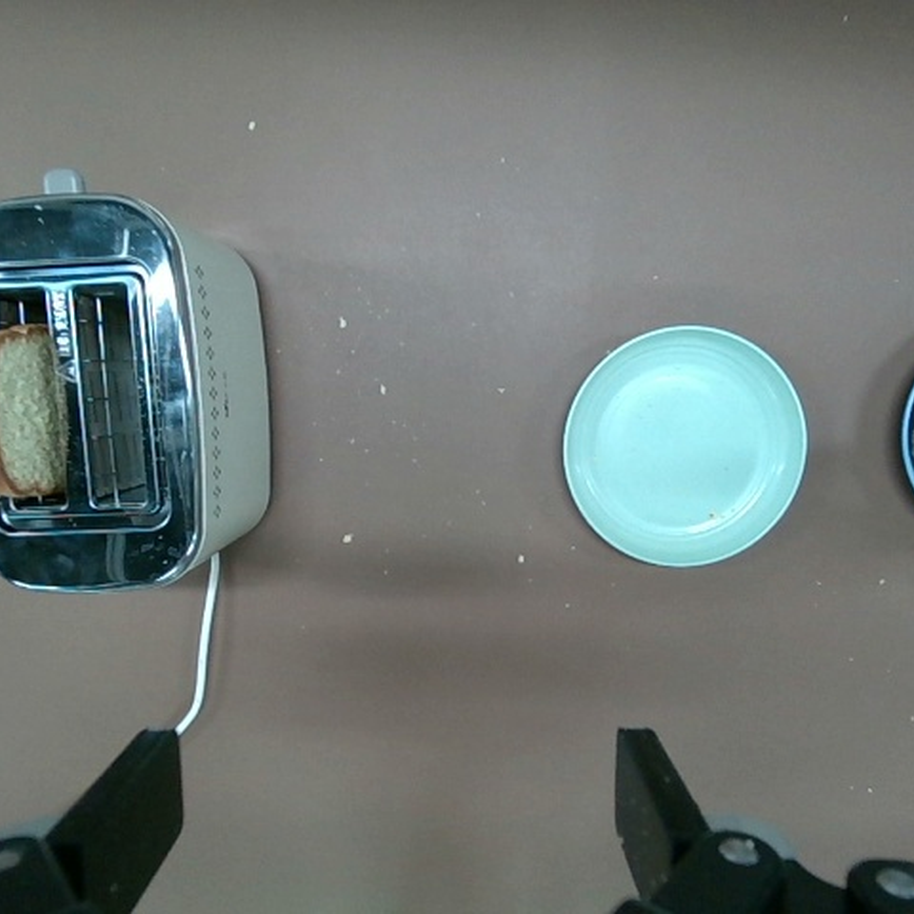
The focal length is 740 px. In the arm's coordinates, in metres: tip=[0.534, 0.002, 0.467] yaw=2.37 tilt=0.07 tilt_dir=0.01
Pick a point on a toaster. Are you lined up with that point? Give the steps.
Toaster: pixel (147, 305)
Spot straight below the gripper: (465, 460)
Gap right in the image ≈ -0.188 m
Gap up in the image ≈ 0.121 m
Image right, in the arm's axes = (cos(yaw), sin(yaw)) = (cos(2.37), sin(2.37)) = (-0.717, 0.697)
Image up, in the arm's axes = (-sin(yaw), cos(yaw)) = (-0.697, -0.717)
Move = gap right × image right + gap up × image up = -0.188 × (-0.717, 0.697) + 0.121 × (-0.697, -0.717) = (0.050, -0.218) m
Target = tip + move = (0.534, 0.002) + (0.050, -0.218) = (0.584, -0.216) m
Distance to move = √(0.050² + (-0.218)²) = 0.224 m
Lined up (within 0.02 m)? 0.224 ≥ 0.02, so no
